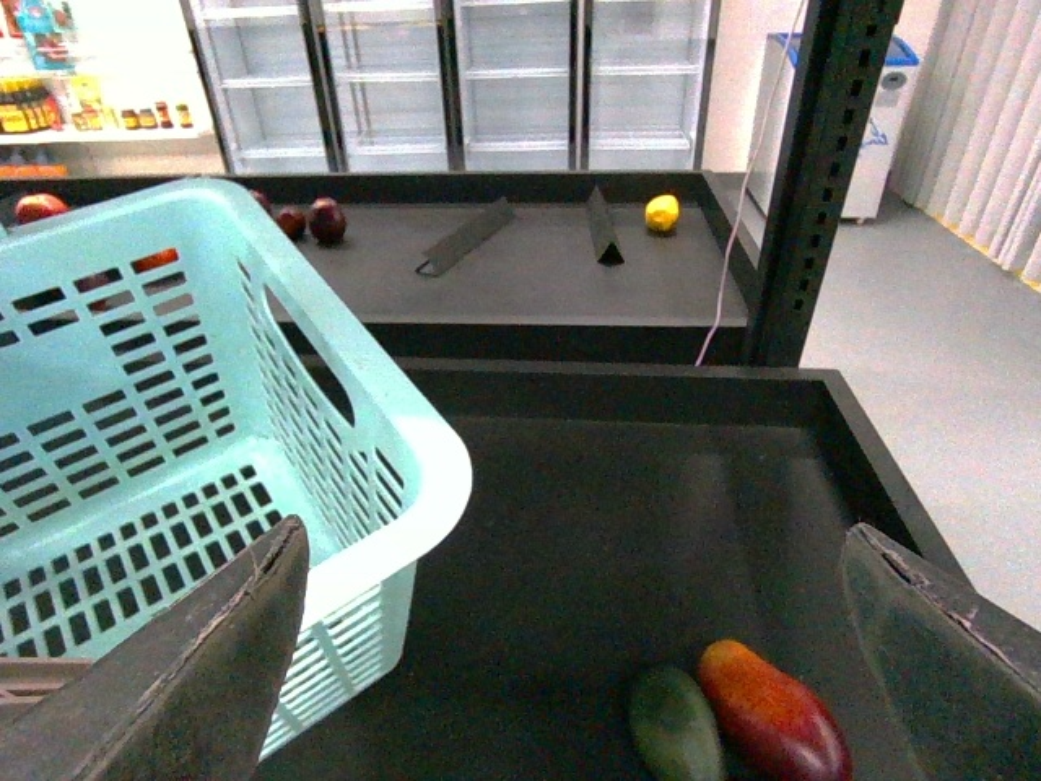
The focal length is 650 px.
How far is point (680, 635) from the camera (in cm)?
54.6
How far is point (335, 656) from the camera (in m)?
0.285
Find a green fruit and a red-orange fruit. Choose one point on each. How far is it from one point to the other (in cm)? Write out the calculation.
Green fruit: pixel (675, 723), depth ≈ 43.4 cm
Red-orange fruit: pixel (773, 710), depth ≈ 43.5 cm
Gap across the image ≈ 6.7 cm
Depth gap = 43.5 - 43.4 = 0.1 cm
Straight-line distance = sqrt(gap across the image^2 + depth gap^2) = sqrt(6.7^2 + 0.1^2) = 6.7 cm
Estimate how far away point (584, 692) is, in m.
0.502
